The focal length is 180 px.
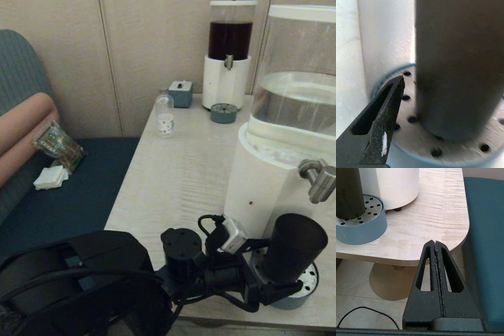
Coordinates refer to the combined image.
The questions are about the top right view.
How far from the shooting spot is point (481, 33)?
8.5 cm

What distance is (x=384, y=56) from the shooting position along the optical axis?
0.151 meters

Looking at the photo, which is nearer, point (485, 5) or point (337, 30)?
point (485, 5)

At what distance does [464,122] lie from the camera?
0.130m

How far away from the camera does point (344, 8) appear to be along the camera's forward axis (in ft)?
0.343

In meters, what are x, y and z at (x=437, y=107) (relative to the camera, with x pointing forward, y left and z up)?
(0.129, -0.013, -0.017)

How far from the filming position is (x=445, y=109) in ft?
0.414

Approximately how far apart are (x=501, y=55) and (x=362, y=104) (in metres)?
0.113

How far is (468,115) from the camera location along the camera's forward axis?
0.125m

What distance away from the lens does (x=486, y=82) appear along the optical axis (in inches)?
4.12

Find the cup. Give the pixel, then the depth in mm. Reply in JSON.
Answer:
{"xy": [467, 57], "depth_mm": 94}

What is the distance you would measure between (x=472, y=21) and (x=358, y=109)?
113 mm

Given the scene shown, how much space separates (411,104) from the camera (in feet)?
0.546

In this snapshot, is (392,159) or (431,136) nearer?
(431,136)

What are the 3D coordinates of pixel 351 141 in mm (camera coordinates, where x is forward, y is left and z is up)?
(83, 30, -26)

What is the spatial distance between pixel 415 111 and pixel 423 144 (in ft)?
0.102

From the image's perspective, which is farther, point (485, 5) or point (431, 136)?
point (431, 136)

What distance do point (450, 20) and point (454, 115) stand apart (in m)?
0.068
